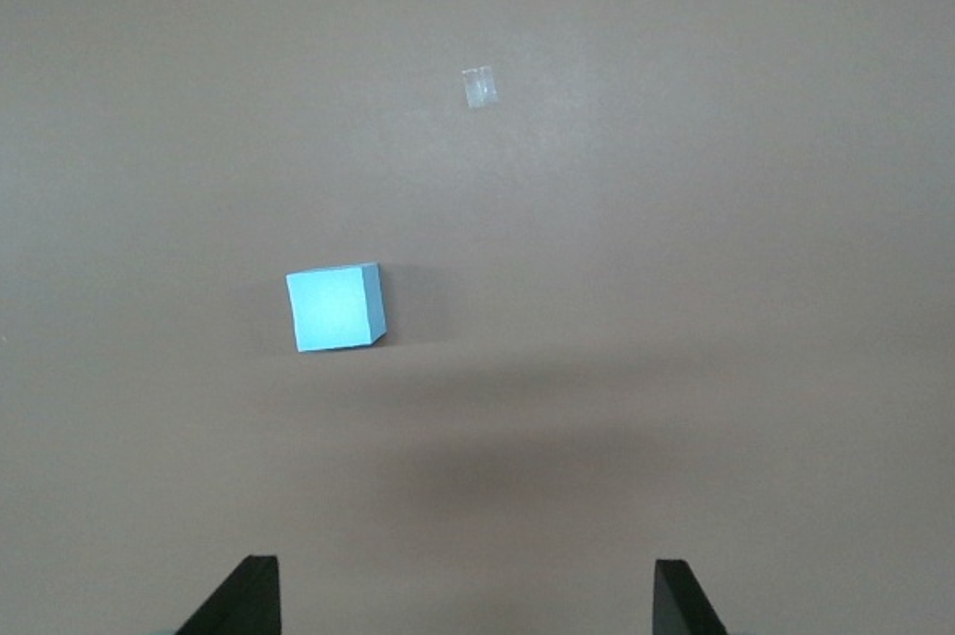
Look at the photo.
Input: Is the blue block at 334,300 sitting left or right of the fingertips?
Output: Should be left.
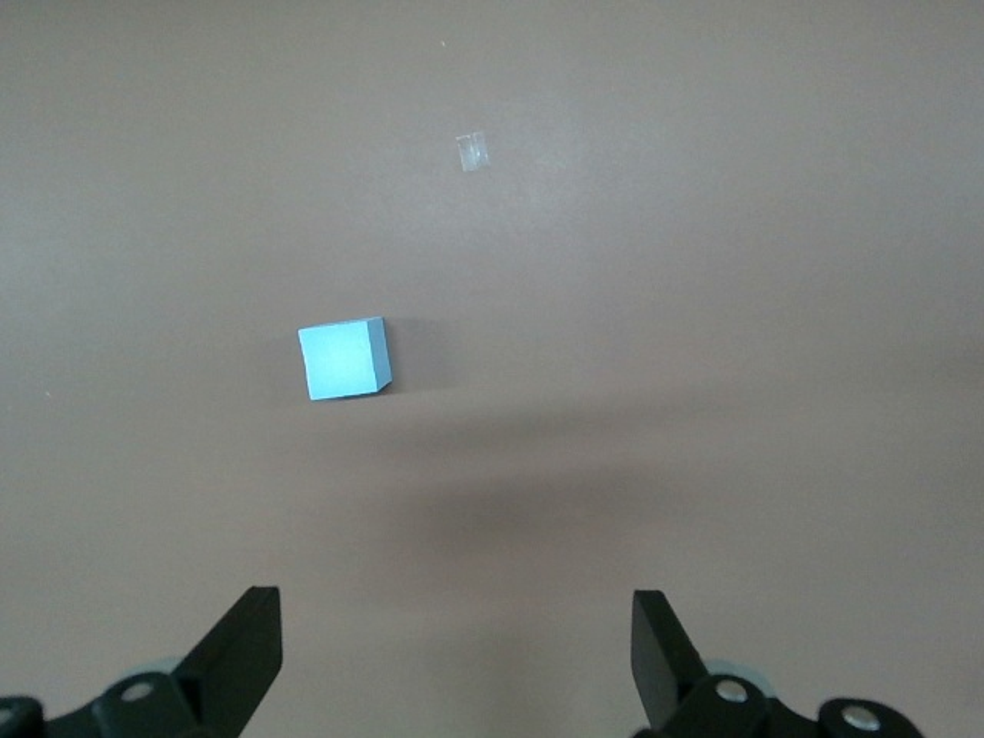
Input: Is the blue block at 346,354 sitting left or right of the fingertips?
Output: Should be left.
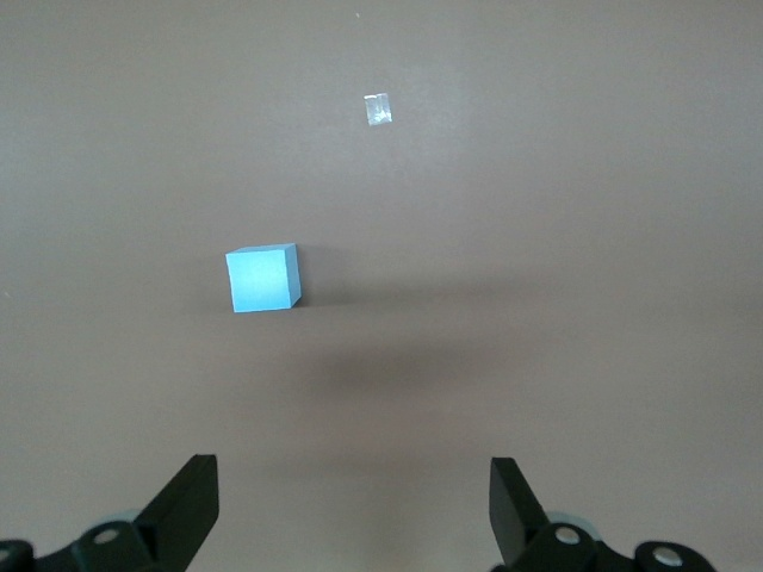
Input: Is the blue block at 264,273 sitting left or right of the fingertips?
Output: Should be left.
